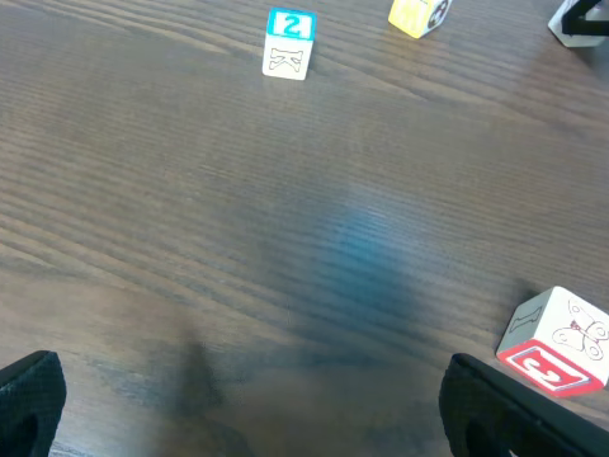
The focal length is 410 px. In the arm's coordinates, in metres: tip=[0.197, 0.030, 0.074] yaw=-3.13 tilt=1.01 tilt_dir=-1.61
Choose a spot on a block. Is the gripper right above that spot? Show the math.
Block: at (557, 348)
Where the gripper would land: (232, 421)
Gap right in the image ≈ 0.127 m
Gap up in the image ≈ 0.024 m
Image right, in the arm's axes = (cos(yaw), sin(yaw)) = (cos(-3.13), sin(-3.13)) = (-1.000, -0.012)
Image up, in the arm's axes = (-sin(yaw), cos(yaw)) = (0.012, -1.000)
Move = gap right × image right + gap up × image up = 0.127 × (-1.000, -0.012) + 0.024 × (0.012, -1.000) = (-0.127, -0.026) m
Target = tip + move = (0.197, 0.030) + (-0.127, -0.026) = (0.070, 0.004) m
Length of the move = √((-0.127)² + (-0.026)²) = 0.130 m
Lined up (within 0.02 m)? 0.130 ≥ 0.02, so no
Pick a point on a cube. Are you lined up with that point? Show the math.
Cube: at (414, 24)
Where the gripper would land: (232, 421)
Gap right in the image ≈ 0.126 m
Gap up in the image ≈ 0.266 m
Image right, in the arm's axes = (cos(yaw), sin(yaw)) = (cos(-3.13), sin(-3.13)) = (-1.000, -0.012)
Image up, in the arm's axes = (-sin(yaw), cos(yaw)) = (0.012, -1.000)
Move = gap right × image right + gap up × image up = 0.126 × (-1.000, -0.012) + 0.266 × (0.012, -1.000) = (-0.123, -0.268) m
Target = tip + move = (0.197, 0.030) + (-0.123, -0.268) = (0.074, -0.238) m
Length of the move = √((-0.123)² + (-0.268)²) = 0.295 m
Lined up (within 0.02 m)? 0.295 ≥ 0.02, so no
